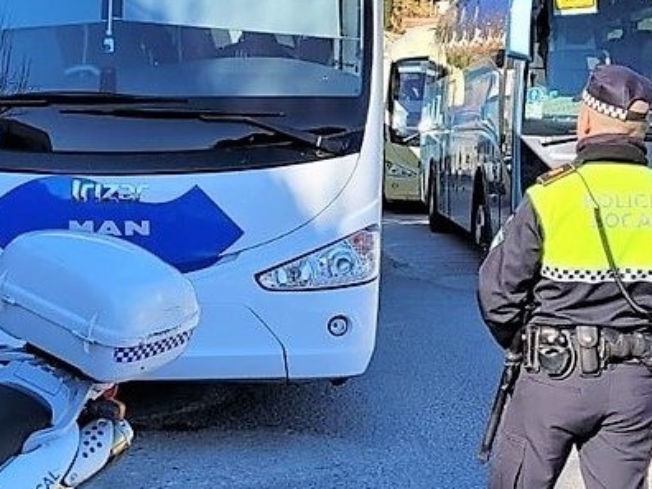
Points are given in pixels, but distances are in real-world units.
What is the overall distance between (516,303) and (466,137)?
1002 centimetres

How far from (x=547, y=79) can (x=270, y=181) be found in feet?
17.2

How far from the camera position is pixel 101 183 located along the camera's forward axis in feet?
16.6

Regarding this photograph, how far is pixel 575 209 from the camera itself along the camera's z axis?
340 cm

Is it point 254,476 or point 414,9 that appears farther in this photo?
point 414,9

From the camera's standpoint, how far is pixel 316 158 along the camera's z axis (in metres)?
5.25

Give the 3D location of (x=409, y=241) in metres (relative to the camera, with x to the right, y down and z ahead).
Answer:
(1.12, -0.04, 15.81)

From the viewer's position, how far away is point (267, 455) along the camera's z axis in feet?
18.7

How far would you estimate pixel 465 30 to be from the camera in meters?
14.6

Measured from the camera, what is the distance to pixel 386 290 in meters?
11.3

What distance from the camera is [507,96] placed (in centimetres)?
1045

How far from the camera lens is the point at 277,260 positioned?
523 cm

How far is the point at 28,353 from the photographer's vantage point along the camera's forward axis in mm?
3225

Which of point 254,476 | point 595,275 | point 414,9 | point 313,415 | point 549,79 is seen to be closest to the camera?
point 595,275

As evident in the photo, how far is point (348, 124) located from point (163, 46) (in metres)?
0.90

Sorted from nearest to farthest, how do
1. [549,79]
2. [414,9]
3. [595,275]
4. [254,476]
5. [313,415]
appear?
[595,275] → [254,476] → [313,415] → [549,79] → [414,9]

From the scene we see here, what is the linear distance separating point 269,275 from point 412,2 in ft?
106

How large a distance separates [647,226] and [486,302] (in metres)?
0.53

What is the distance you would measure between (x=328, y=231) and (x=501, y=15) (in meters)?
6.80

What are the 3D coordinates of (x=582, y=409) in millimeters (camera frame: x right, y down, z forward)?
(751, 483, 3432)

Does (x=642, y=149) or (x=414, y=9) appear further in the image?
(x=414, y=9)

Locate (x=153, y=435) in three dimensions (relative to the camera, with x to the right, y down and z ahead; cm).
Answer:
(-86, 95, 592)

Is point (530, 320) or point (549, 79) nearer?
point (530, 320)
